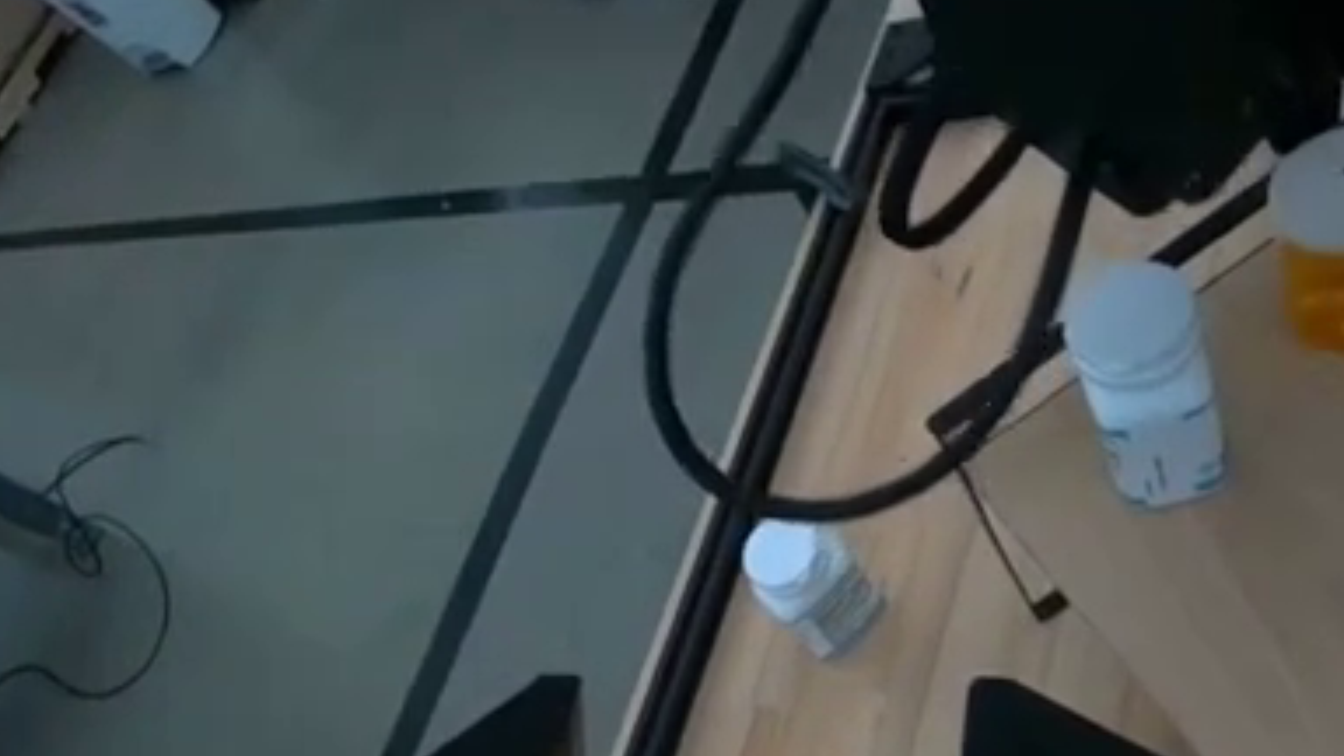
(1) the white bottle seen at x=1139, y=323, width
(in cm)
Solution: Somewhere near 3.7 centimetres.
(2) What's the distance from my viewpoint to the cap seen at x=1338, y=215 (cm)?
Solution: Around 35.0 centimetres.
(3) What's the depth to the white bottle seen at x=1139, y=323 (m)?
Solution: Maybe 0.344 metres.
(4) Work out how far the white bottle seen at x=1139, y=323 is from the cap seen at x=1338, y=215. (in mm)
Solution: About 75 millimetres apart.
